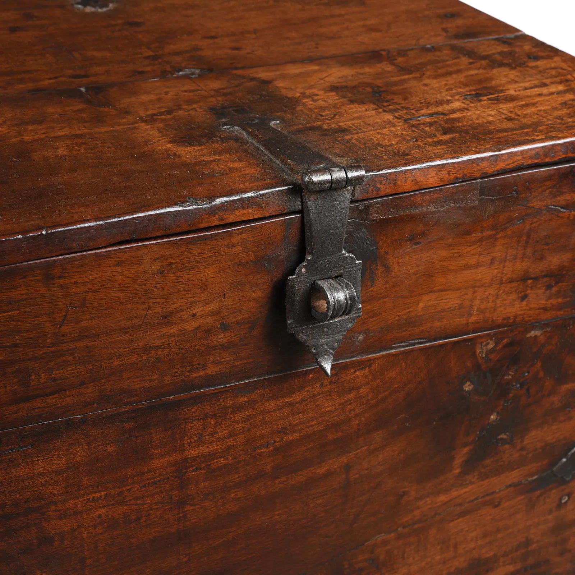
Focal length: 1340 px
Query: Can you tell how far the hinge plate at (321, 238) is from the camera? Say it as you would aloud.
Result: ninety-eight centimetres
